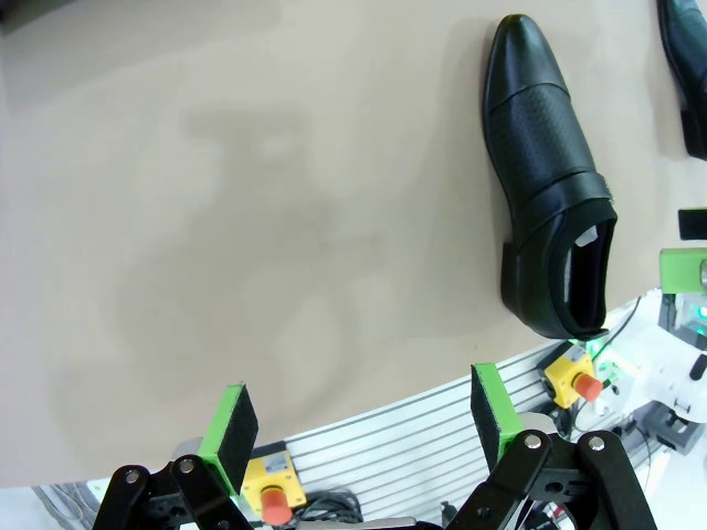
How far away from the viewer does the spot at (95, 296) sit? Roughly 259mm.
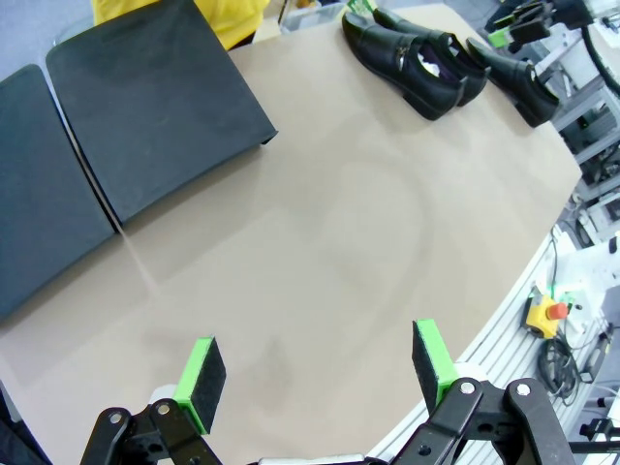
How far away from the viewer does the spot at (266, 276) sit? Roughly 427mm.
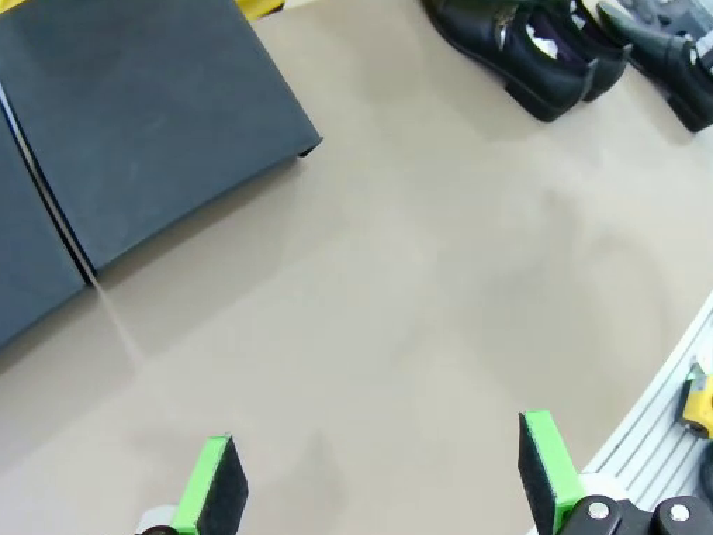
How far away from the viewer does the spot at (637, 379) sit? Roughly 504mm.
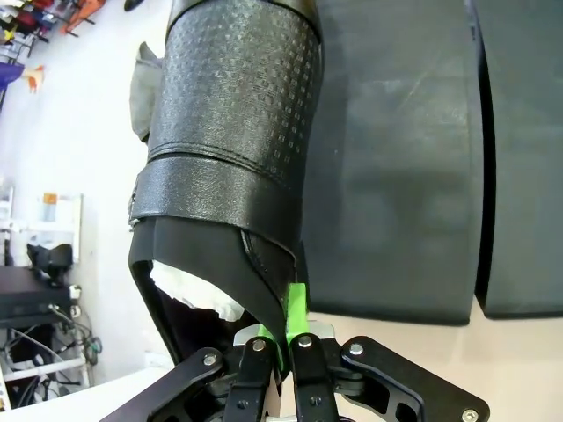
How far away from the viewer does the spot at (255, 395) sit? Roughly 80mm.
